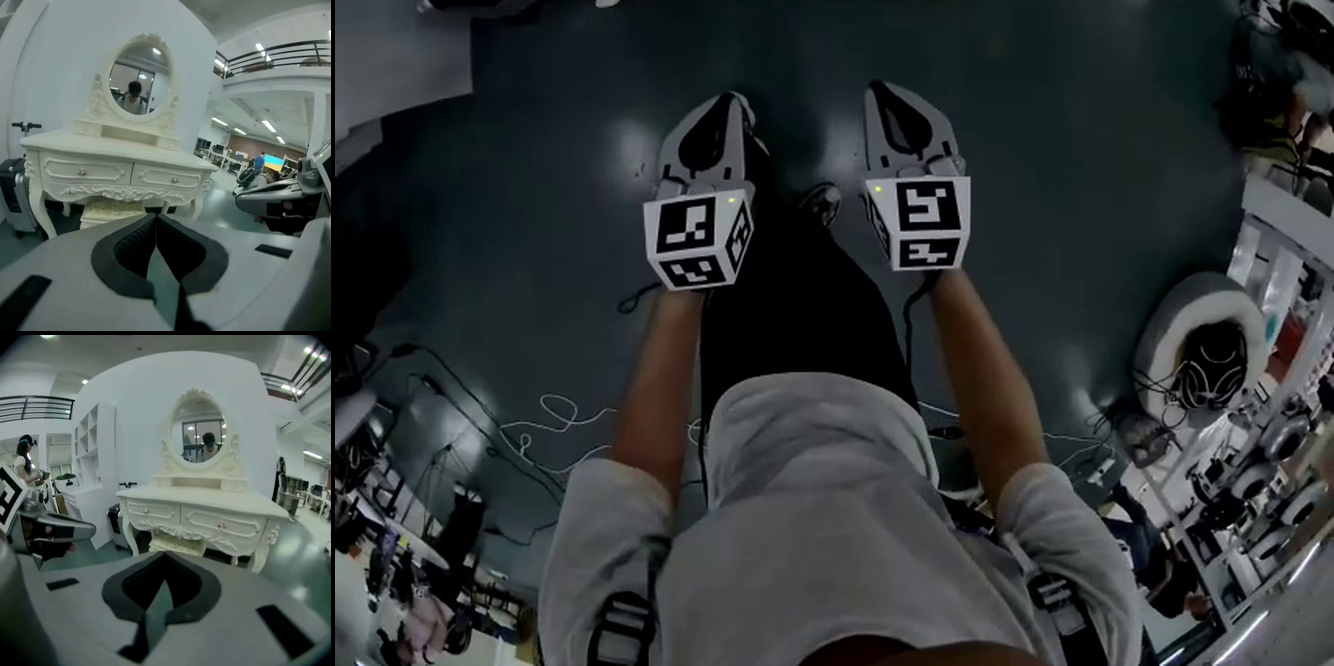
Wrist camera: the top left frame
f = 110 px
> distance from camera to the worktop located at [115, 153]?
38.9 cm
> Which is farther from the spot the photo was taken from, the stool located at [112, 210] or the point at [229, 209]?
The point at [229, 209]
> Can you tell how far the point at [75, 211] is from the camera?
81.3 cm
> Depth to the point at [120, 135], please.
66.0 cm
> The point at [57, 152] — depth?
28.8 cm
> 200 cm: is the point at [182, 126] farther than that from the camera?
No
